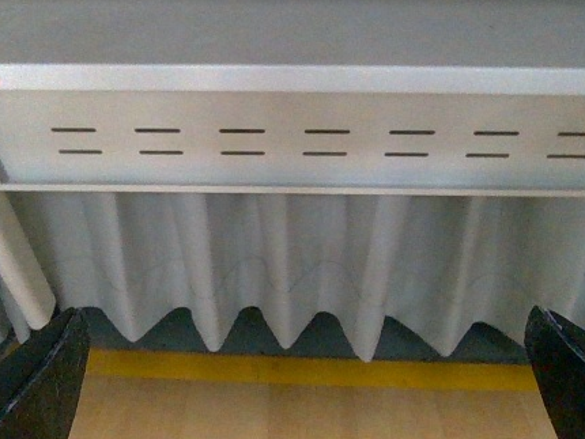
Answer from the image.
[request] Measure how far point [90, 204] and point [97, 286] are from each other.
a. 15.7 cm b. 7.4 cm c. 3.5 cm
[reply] a
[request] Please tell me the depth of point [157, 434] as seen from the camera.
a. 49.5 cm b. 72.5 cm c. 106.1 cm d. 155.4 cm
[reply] b
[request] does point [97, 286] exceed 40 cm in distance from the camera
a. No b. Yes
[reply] b
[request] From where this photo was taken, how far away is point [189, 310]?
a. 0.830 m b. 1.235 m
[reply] a
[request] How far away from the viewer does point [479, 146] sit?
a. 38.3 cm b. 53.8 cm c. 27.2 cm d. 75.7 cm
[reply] b
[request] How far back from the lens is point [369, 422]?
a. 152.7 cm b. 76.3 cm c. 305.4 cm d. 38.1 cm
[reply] b
